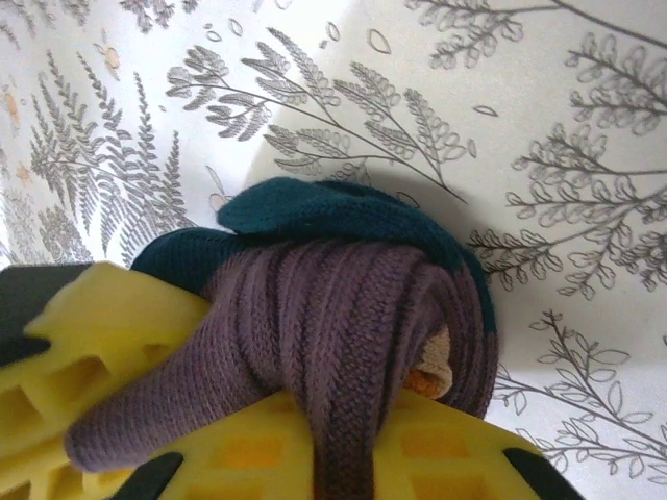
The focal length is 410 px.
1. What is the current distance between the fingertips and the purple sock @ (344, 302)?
Roughly 3.3 centimetres.
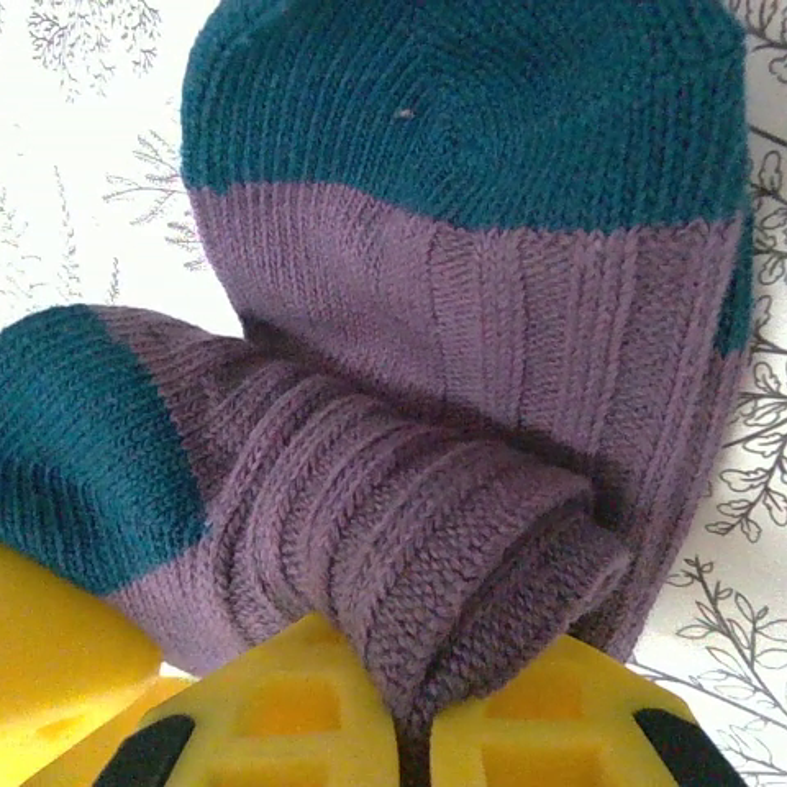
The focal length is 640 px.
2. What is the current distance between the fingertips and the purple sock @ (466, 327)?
Roughly 4.6 centimetres.
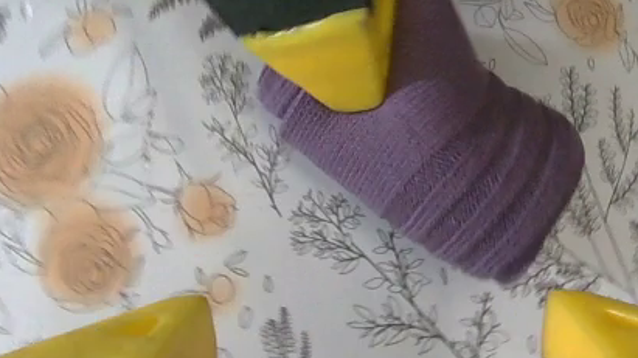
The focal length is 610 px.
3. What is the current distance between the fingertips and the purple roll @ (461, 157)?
Roughly 6.9 centimetres.
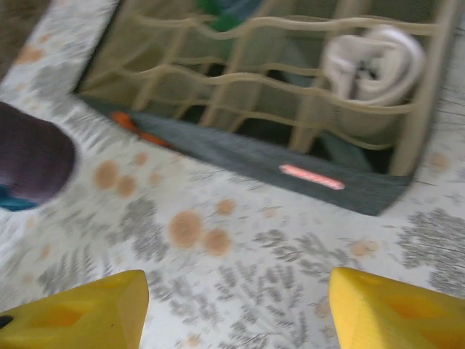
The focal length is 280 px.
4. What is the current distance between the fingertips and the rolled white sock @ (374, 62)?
Roughly 19.6 centimetres.
